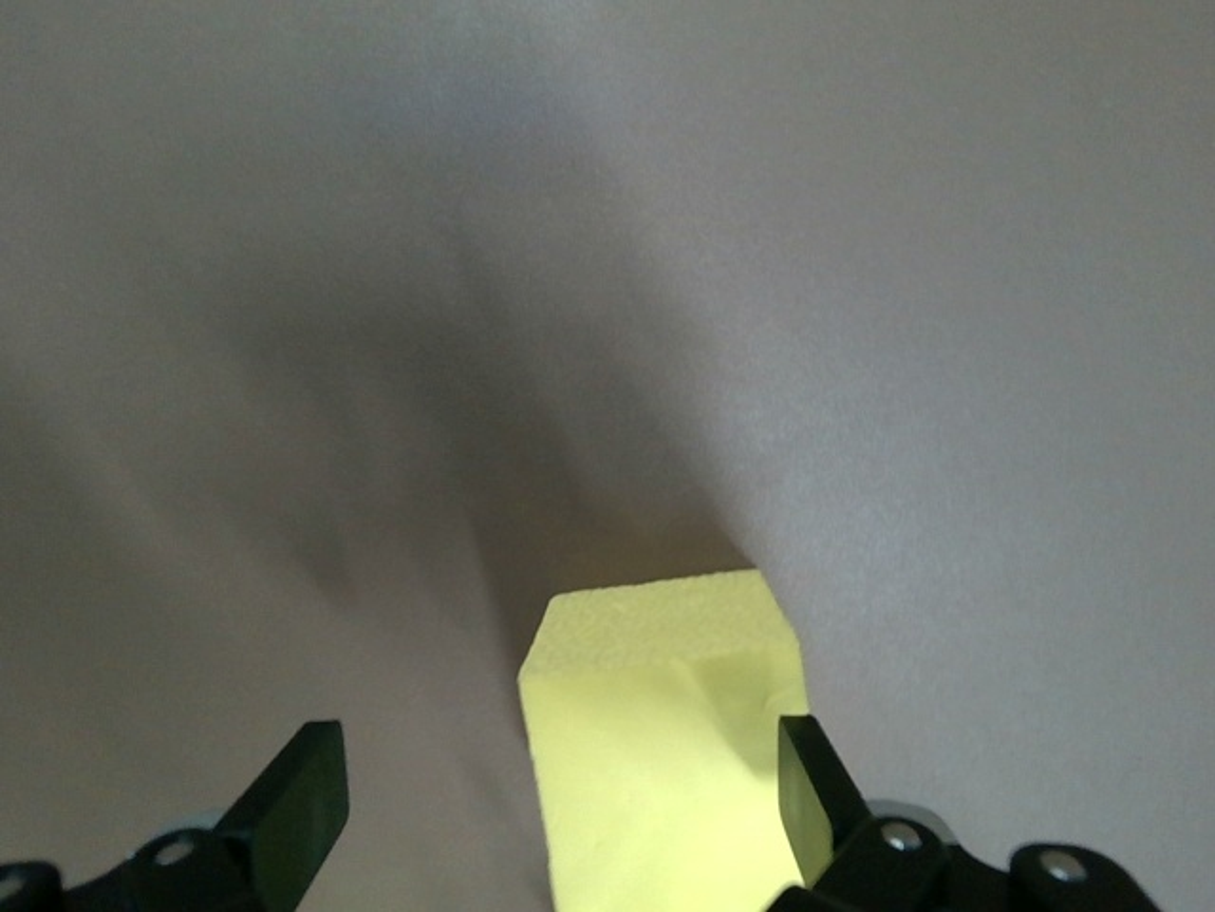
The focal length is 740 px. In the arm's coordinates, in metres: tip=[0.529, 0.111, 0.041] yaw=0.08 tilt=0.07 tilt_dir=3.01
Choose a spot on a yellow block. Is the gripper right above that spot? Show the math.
Yellow block: pixel (655, 688)
Spot straight below the gripper: (563, 726)
Gap right in the picture ≈ 0.021 m
Gap up in the picture ≈ 0.014 m
Picture right, in the arm's axes = (cos(yaw), sin(yaw)) = (cos(0.08), sin(0.08)) = (0.997, 0.080)
Picture up, in the arm's axes = (-sin(yaw), cos(yaw)) = (-0.080, 0.997)
Move = gap right × picture right + gap up × picture up = 0.021 × (0.997, 0.080) + 0.014 × (-0.080, 0.997) = (0.020, 0.016) m
New position = tip + move = (0.529, 0.111) + (0.020, 0.016) = (0.549, 0.127) m
Length of the move = √(0.020² + 0.016²) = 0.026 m
Lined up (within 0.02 m)? 0.026 ≥ 0.02, so no
